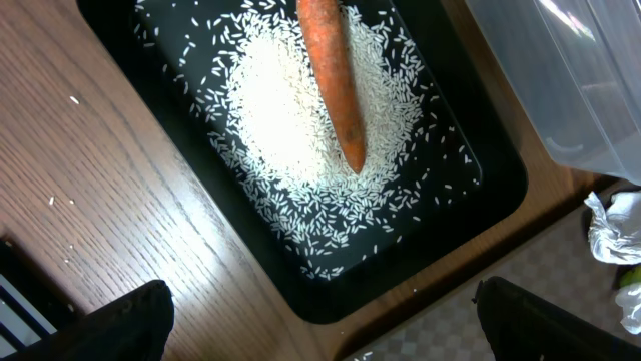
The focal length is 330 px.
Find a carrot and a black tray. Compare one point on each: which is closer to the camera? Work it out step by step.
Carrot: at (336, 81), depth ≈ 21.9 cm
Black tray: at (411, 253), depth ≈ 25.1 cm
Compare the depths: 21.9 < 25.1
Closer to the camera: carrot
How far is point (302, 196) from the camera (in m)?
0.25
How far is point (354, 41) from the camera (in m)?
0.23
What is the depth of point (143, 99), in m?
0.20
